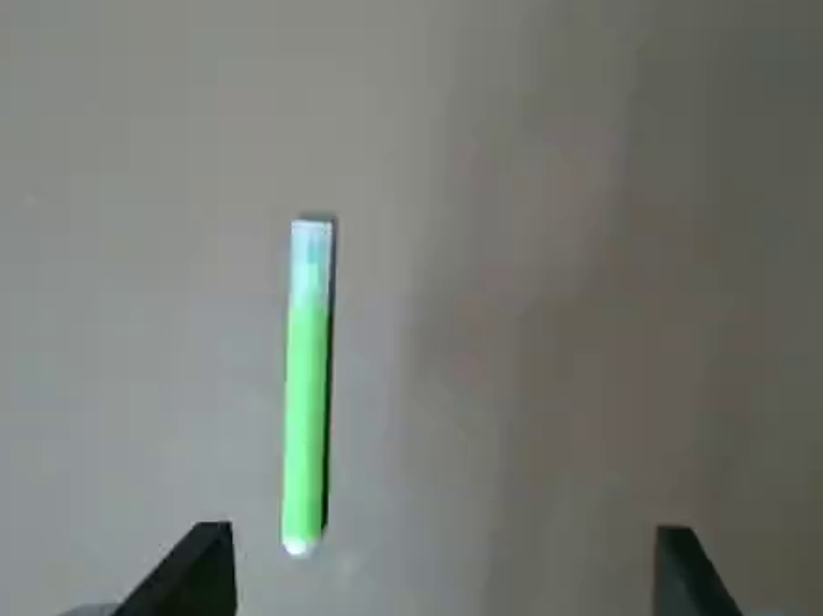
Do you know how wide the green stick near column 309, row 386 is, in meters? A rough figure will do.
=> My estimate is 0.02m.
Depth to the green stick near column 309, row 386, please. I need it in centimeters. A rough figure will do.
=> Its depth is about 28cm.
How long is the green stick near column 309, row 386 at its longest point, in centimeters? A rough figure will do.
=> I make the green stick near column 309, row 386 about 14cm.
